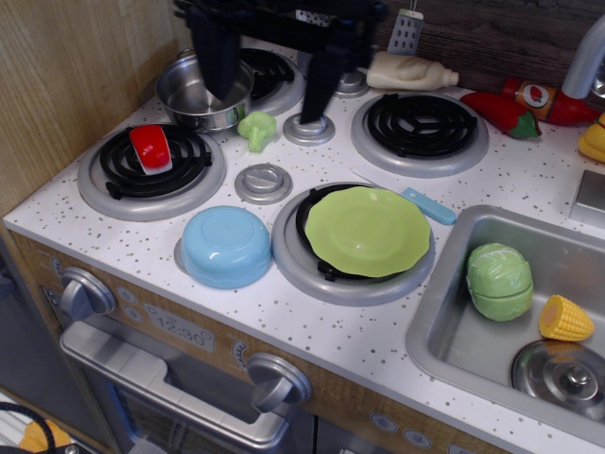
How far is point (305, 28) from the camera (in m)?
0.277
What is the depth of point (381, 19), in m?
0.259
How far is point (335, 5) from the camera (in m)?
0.260
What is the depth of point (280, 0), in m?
0.256
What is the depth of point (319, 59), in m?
0.271
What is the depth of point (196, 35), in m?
0.281
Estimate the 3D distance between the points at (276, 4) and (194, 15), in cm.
4.3
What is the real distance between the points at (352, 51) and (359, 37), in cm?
0.7
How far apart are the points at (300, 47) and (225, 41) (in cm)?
4.4
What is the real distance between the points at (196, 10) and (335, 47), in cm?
6.8
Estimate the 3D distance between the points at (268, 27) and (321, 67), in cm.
3.3
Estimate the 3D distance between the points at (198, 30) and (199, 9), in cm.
1.1
